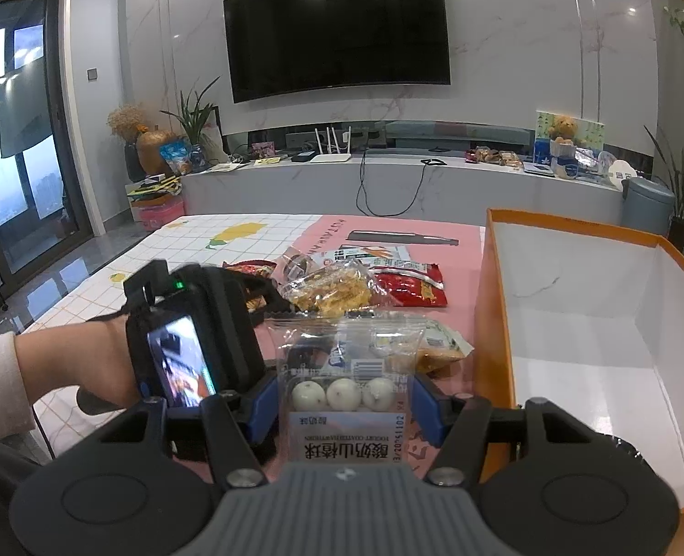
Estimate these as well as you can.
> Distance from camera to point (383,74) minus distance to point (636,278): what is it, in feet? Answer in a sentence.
Point (383,74) is farther by 3.9ft.
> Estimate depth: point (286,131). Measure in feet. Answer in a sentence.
It's about 6.2ft away.
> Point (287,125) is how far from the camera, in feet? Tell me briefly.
Looks like 6.1ft.
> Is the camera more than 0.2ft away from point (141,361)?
Yep.
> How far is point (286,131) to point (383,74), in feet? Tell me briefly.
Roughly 2.3ft.
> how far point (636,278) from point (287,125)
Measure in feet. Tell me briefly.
roughly 6.3ft
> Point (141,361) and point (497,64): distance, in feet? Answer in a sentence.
I get 5.9ft.
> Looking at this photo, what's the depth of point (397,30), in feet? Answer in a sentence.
Its depth is about 4.3ft.
